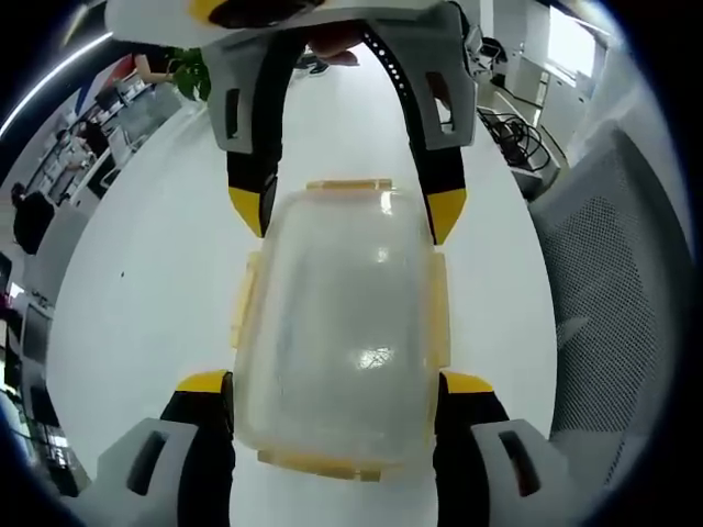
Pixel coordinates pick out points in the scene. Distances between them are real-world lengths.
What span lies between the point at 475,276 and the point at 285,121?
0.412 m

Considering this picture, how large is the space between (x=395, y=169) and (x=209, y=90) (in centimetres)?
60.6

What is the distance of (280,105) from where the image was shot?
0.094 metres

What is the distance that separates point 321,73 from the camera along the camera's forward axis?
0.526 metres

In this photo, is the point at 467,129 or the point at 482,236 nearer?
the point at 467,129

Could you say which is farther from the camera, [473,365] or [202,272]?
[202,272]

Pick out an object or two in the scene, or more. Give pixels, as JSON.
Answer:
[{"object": "clear plastic food container", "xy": [335, 329]}, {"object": "green plant", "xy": [196, 77]}, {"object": "white desk", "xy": [143, 318]}]

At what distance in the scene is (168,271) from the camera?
0.241 meters

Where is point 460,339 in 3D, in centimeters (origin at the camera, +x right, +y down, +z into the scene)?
(9.2, 5.9, 16.4)

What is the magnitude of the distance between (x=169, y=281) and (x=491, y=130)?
75.6cm

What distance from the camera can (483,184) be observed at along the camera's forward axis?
0.236 meters

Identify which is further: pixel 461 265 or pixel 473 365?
pixel 461 265

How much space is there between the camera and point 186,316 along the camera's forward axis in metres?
0.207

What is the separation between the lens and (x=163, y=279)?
0.237m

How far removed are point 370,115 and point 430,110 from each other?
1.067 ft

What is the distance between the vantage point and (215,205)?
0.921 ft

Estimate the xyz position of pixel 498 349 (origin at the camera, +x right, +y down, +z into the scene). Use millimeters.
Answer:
(126, 69, 153)

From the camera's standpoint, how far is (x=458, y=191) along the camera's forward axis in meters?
0.102
